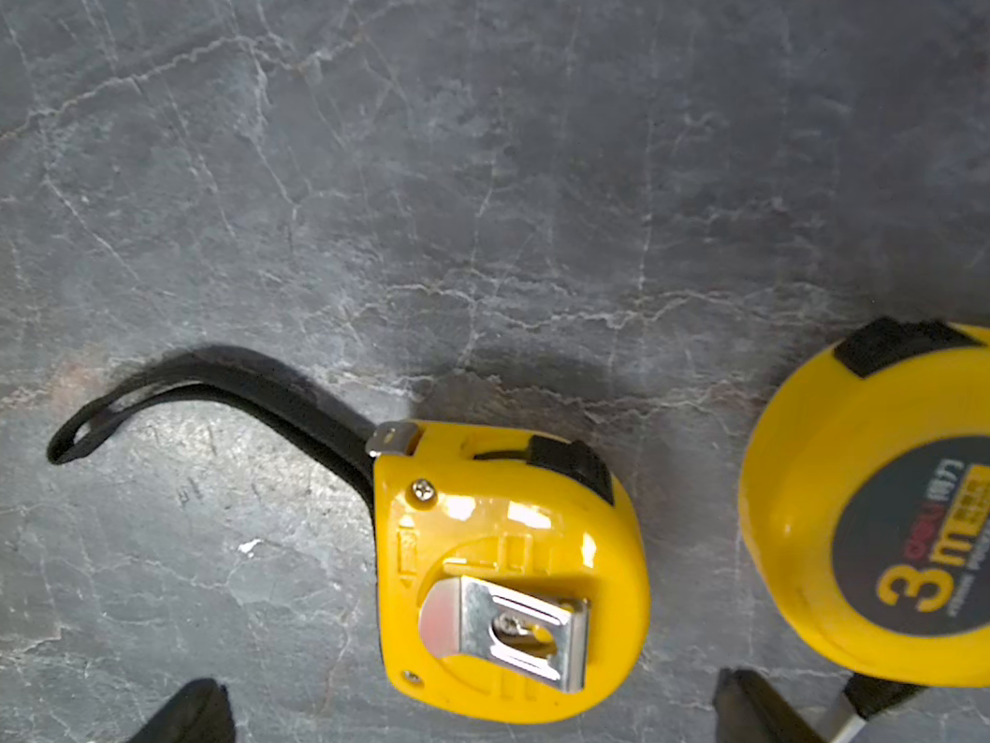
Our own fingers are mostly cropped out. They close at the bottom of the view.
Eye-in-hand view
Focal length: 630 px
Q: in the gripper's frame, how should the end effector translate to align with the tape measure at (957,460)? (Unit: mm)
right 75mm / up 33mm

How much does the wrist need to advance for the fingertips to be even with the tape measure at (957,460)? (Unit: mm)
20mm

